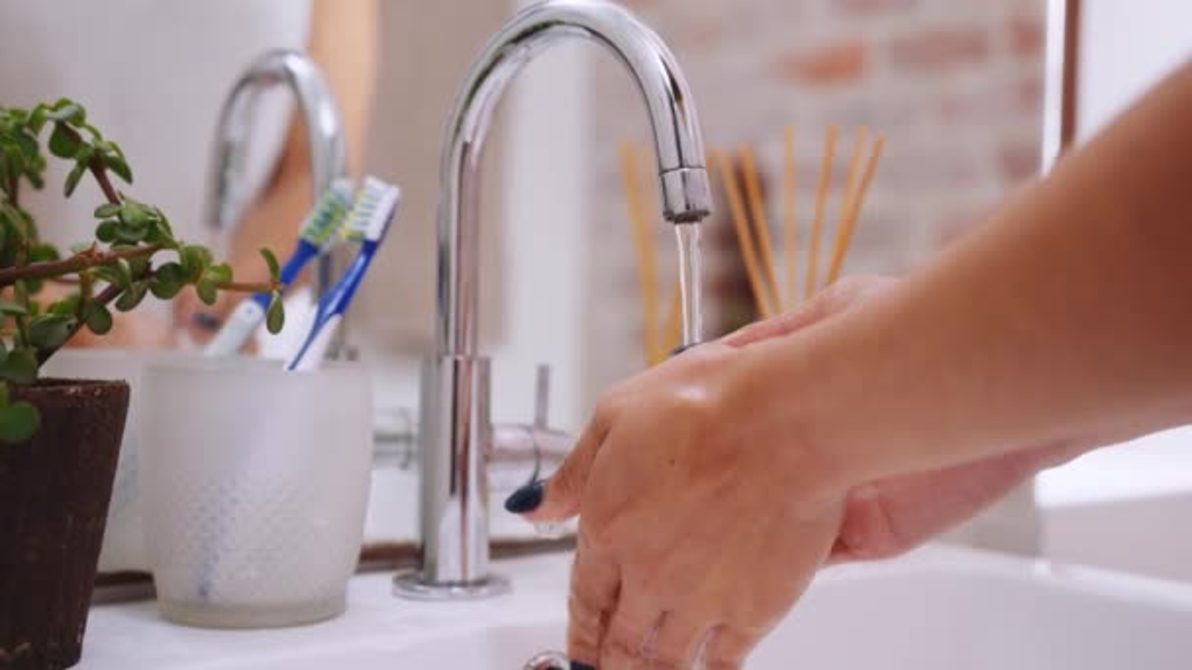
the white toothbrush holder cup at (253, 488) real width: 0.082 m.
